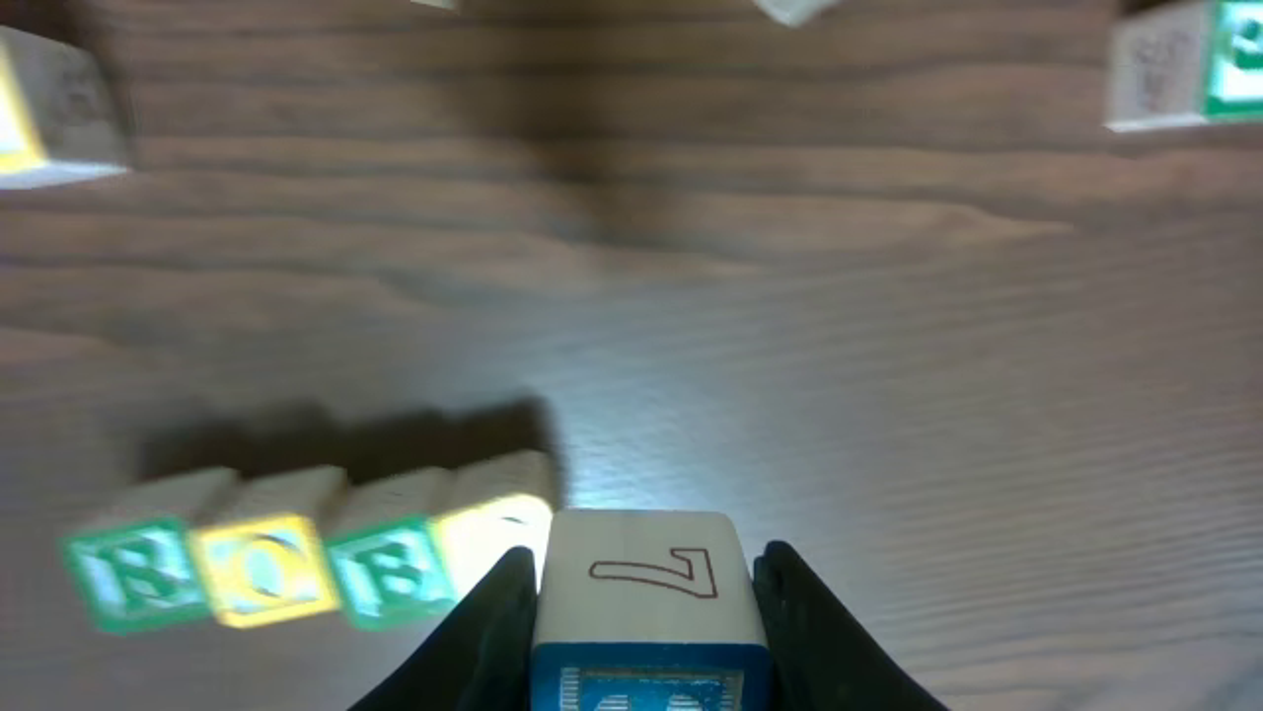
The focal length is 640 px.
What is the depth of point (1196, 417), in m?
0.223
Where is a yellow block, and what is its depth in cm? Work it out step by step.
Pixel: (261, 555)
Edges: (206, 582), (324, 557)
Size in pixels = √((324 - 206)² + (582 - 557)²) = 121 px
True size ≈ 3.2 cm
Distance = focal length · true size / size in pixels = 640 · 3.2 / 121 = 16.9 cm
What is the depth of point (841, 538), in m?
0.220
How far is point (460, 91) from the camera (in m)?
0.172
